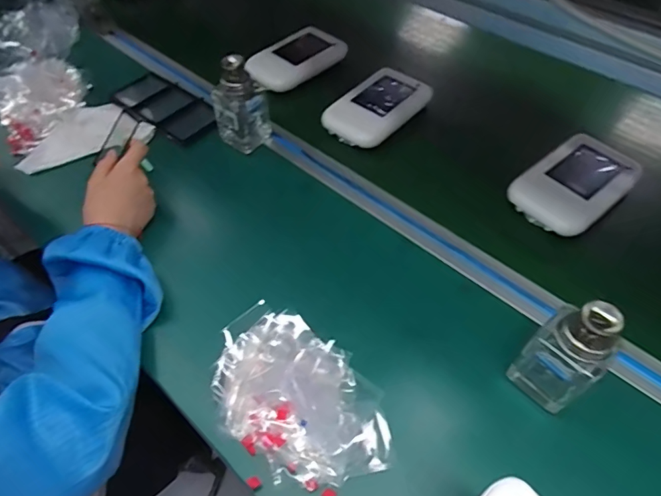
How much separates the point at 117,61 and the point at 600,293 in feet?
3.00

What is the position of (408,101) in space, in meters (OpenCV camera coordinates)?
(0.110, -0.207, 0.653)

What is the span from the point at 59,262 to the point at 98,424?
0.18m

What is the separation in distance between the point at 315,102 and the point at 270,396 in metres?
0.56

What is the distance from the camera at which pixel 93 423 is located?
1.132 feet

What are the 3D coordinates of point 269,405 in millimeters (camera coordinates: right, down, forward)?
(-56, 142, 404)

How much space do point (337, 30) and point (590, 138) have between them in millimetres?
498

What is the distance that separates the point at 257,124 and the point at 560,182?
39.2 centimetres

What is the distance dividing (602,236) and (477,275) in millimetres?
423

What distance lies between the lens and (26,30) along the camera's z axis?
88.0cm

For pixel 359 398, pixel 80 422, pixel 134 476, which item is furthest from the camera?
pixel 134 476

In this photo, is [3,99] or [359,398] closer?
[359,398]

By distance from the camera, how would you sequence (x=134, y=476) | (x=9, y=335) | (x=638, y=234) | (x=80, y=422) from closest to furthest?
(x=80, y=422) < (x=9, y=335) < (x=134, y=476) < (x=638, y=234)

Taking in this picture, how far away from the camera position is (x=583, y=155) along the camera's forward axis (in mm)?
578

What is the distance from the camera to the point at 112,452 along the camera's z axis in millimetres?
354

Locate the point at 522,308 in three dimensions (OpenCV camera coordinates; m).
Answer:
(0.194, 0.062, 0.463)

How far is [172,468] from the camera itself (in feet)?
1.99

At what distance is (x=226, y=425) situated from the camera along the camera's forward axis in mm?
401

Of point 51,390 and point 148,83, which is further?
point 148,83

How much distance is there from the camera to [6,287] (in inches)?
22.66

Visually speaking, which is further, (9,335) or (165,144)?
(165,144)

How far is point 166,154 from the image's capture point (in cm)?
64.7

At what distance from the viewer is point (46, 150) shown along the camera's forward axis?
0.66 m
